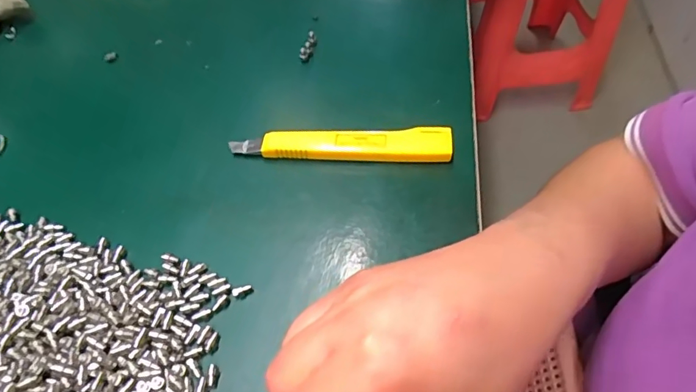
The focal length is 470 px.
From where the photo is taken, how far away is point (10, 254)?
26.0 centimetres

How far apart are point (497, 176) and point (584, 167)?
111.9 centimetres

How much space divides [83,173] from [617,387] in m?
0.340

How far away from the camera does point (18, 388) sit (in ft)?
0.705

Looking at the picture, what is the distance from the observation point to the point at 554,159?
1351 mm

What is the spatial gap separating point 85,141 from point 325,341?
0.866 feet

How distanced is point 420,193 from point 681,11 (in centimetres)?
128.5

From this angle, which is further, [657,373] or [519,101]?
[519,101]

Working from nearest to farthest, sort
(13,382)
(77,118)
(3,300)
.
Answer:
1. (13,382)
2. (3,300)
3. (77,118)

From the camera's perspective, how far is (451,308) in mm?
171

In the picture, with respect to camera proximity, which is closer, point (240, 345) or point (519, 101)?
point (240, 345)

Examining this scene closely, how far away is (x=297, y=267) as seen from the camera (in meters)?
0.253

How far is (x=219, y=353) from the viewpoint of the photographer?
0.233 m

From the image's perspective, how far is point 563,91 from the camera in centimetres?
123.1

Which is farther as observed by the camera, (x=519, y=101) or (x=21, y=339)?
(x=519, y=101)

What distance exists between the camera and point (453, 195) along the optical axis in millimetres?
271

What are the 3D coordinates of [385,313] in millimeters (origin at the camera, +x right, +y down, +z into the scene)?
(13, 42, 170)

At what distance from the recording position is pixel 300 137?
287 millimetres

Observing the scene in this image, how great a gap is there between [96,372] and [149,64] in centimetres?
25.8

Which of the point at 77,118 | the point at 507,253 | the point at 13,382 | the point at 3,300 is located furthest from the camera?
the point at 77,118

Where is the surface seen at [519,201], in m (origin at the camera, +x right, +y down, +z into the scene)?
(0.505, 0.015, 1.395)

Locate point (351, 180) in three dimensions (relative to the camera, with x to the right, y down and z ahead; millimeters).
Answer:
(2, -9, 279)

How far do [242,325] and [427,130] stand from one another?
0.499ft
